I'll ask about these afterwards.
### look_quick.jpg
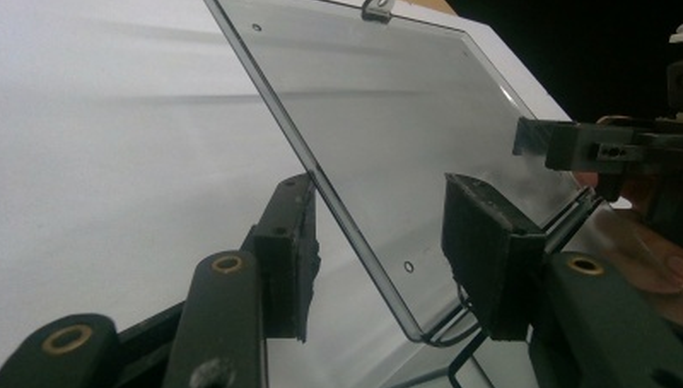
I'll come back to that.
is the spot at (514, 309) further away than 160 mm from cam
no
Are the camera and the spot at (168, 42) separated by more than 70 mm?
yes
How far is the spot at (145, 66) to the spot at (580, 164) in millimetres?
213 mm
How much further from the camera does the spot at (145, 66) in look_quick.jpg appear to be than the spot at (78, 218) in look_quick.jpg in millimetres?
44 mm
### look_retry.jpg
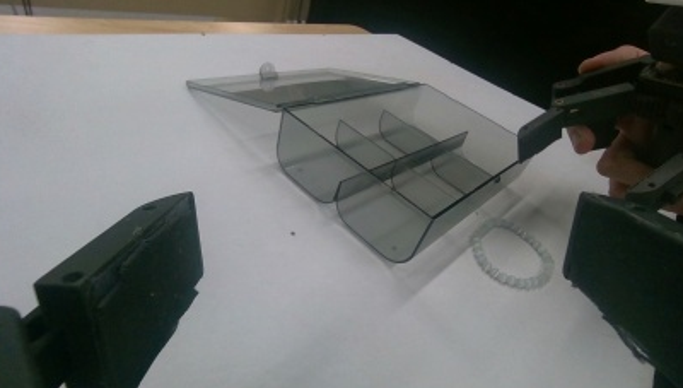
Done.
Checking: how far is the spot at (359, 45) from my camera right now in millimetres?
580 mm
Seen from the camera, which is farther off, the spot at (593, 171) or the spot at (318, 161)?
the spot at (593, 171)
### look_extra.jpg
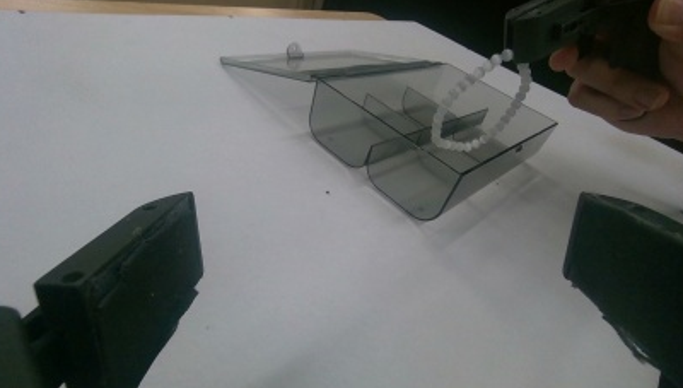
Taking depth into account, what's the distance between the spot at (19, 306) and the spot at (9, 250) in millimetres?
30 mm
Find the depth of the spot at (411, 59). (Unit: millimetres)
518 mm
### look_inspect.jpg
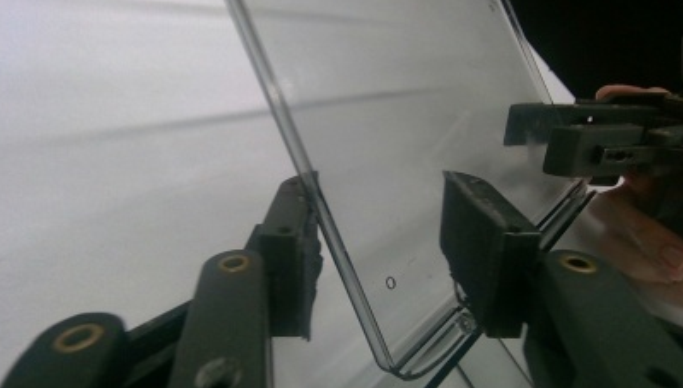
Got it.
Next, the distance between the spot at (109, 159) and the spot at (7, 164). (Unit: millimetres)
25 mm
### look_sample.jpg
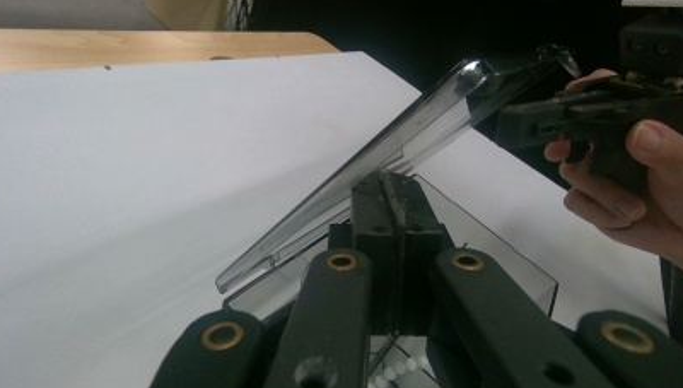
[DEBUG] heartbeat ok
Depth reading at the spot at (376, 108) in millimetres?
457 mm
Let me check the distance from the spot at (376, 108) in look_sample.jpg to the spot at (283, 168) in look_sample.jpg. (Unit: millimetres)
201 mm
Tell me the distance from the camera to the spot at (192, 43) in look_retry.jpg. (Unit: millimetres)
404 mm
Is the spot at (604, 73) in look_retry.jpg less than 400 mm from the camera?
yes
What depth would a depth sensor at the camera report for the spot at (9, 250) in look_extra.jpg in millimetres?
149 mm
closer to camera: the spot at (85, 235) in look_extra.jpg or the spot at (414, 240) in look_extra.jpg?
the spot at (85, 235) in look_extra.jpg
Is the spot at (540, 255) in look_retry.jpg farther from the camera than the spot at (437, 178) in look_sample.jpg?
no
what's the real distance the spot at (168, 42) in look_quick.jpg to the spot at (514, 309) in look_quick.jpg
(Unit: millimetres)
166 mm
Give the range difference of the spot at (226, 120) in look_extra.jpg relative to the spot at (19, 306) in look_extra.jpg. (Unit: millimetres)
136 mm
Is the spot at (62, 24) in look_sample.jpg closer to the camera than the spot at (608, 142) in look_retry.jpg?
no
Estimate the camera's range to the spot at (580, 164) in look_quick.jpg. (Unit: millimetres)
196 mm
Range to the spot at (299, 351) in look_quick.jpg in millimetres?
113 mm
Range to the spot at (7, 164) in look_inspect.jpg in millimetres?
105 mm
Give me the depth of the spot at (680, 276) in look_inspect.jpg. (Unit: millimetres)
215 mm
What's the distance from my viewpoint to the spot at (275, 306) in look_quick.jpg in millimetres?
69 mm
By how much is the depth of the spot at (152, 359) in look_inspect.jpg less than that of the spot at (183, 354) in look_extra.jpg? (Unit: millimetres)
77 mm
